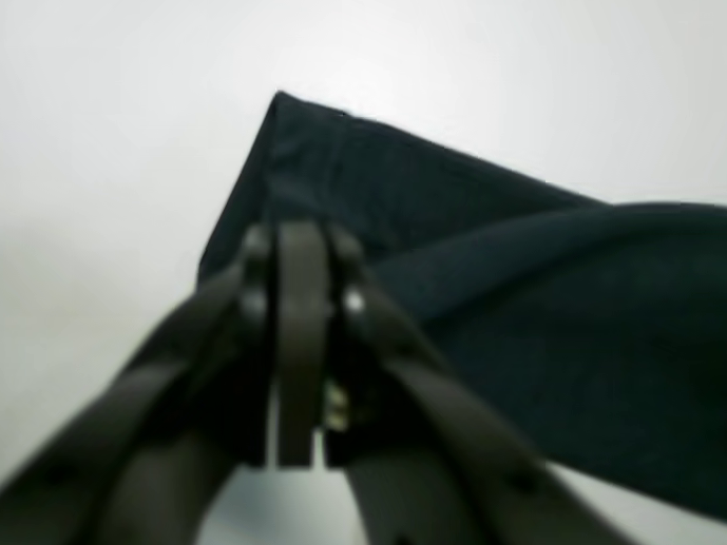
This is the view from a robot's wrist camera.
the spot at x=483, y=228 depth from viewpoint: 6.9 in
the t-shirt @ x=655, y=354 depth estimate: 7.1 in
